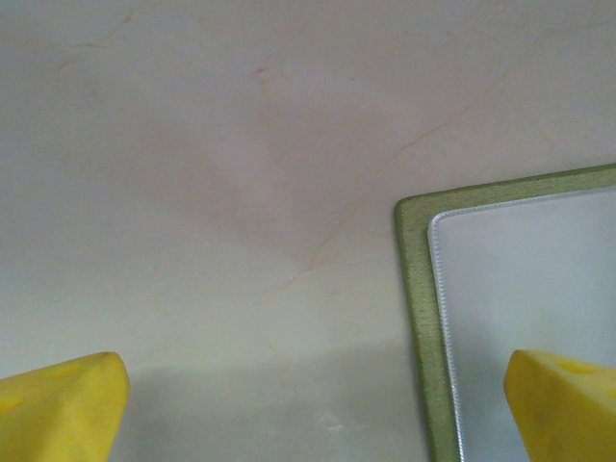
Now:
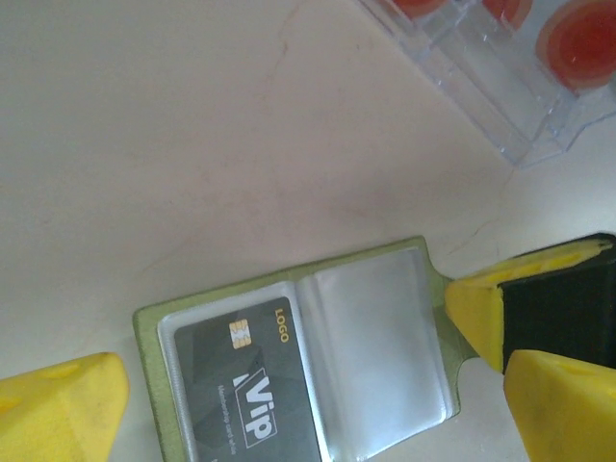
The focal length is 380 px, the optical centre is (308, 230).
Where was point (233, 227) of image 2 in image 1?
[557, 77]
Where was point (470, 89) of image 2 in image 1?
out of view
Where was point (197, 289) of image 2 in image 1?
[486, 187]
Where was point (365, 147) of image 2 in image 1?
out of view
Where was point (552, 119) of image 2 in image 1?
out of view
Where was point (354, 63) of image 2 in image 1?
out of view
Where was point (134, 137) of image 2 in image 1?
out of view
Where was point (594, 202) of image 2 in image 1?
out of view
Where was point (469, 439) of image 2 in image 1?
out of view
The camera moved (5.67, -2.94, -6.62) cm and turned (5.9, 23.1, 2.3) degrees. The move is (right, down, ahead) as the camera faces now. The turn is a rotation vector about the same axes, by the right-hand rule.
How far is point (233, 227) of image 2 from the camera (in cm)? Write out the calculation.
Same point in image 1: (557, 77)
Lens distortion: small
With the camera's turn undone = (557, 77) rotated by (-5.9, -23.1, -2.3) degrees = (367, 134)
Parallax in x = 367 - 233 = 134 px
Pixels from centre = 367 - 308 = 59 px
Depth = (focal length * move right - pixels from centre * move ahead) / parallax = (380 * 5.67 - 59 * (-6.62)) / 134 = (2154.6 - (-390.58)) / 134 = 2545.18 / 134 = 19.0 cm
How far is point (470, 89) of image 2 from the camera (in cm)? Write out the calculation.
Same point in image 1: out of view, so can't triangulate
Estimated depth ≈ 23.7 cm
